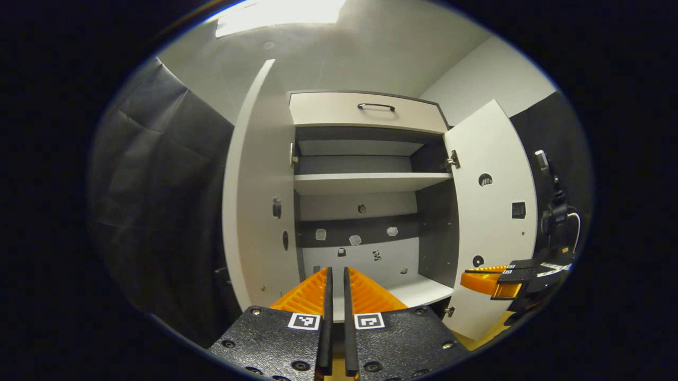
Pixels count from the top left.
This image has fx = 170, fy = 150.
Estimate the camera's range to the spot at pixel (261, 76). 14.7 centimeters
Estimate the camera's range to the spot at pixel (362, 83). 138.7 centimeters
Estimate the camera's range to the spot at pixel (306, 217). 61.0 centimeters
